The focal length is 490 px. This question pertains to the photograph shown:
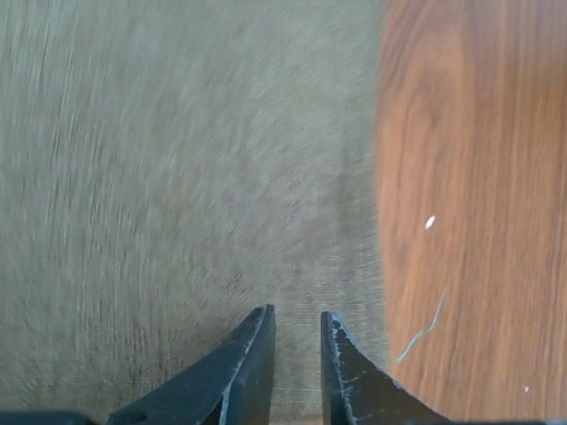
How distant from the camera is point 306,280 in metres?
0.194

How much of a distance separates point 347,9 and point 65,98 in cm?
13.1

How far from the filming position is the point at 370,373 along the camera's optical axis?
0.092m

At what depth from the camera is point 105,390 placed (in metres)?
0.153

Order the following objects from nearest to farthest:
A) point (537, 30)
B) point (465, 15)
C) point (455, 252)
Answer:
point (455, 252) → point (465, 15) → point (537, 30)

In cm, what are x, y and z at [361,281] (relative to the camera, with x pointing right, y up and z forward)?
(3.4, -3.0, 20.8)

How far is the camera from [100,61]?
17.1 centimetres

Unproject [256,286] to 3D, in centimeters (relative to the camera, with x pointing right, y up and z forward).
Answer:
(-1.0, -2.8, 18.3)

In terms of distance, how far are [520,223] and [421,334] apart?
10.0 centimetres

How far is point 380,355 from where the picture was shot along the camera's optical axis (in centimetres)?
20.7

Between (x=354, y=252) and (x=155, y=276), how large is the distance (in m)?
0.084

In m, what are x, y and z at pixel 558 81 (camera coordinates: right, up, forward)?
(0.180, 0.086, 0.312)

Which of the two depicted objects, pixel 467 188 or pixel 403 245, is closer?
pixel 403 245

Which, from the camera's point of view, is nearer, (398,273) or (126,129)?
(126,129)

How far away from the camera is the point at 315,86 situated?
0.212 m

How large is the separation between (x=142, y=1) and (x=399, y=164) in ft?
0.413

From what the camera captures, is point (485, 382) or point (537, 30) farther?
point (537, 30)

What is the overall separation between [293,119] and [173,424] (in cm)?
15.3

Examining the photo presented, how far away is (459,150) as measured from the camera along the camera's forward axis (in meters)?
0.252

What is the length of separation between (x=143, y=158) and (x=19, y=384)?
0.255 ft

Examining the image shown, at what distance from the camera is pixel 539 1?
313 millimetres

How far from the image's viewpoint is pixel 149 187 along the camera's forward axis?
0.168m

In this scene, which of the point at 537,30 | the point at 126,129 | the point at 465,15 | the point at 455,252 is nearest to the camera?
the point at 126,129
